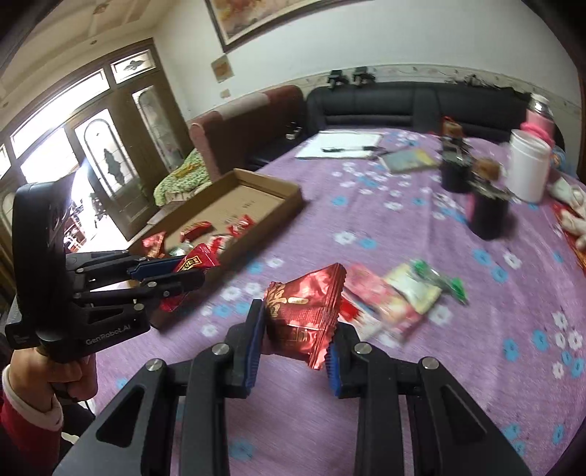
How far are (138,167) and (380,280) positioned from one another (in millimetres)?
3278

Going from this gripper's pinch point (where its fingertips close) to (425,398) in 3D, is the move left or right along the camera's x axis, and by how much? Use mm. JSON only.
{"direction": "right", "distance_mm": 40}

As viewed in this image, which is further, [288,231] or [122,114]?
[122,114]

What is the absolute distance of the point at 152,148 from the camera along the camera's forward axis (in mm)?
2480

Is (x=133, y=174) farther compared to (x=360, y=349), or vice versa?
(x=133, y=174)

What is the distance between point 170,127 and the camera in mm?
2593

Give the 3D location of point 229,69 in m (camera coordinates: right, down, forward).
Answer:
(-0.669, -1.892, 1.789)

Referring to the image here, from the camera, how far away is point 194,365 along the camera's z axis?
0.063m

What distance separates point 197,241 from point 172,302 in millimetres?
212

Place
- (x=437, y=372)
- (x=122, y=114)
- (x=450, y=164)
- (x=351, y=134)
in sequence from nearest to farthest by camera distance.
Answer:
(x=437, y=372)
(x=450, y=164)
(x=351, y=134)
(x=122, y=114)

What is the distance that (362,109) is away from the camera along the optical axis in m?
1.197

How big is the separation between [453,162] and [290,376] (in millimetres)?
361

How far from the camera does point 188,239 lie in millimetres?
352

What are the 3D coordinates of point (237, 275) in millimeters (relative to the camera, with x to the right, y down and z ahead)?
(-72, 38, 290)

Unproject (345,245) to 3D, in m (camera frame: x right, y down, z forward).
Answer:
(0.067, -0.001, 0.274)

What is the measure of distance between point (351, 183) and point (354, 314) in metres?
0.267

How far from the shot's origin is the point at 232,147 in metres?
1.311

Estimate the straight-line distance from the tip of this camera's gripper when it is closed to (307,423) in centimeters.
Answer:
10.6

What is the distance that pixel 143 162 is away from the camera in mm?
2441

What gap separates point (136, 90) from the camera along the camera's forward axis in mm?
1944

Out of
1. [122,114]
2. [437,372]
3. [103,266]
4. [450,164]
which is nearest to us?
[437,372]

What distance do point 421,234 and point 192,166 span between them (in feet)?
8.231

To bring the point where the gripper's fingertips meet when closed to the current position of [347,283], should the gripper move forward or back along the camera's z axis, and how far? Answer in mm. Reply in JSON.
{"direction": "forward", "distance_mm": 89}

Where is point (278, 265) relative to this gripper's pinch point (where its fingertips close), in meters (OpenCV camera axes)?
(-0.017, -0.012, 0.154)

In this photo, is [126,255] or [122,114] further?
[122,114]

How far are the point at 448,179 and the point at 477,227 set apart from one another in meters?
0.116

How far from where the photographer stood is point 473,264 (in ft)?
0.633
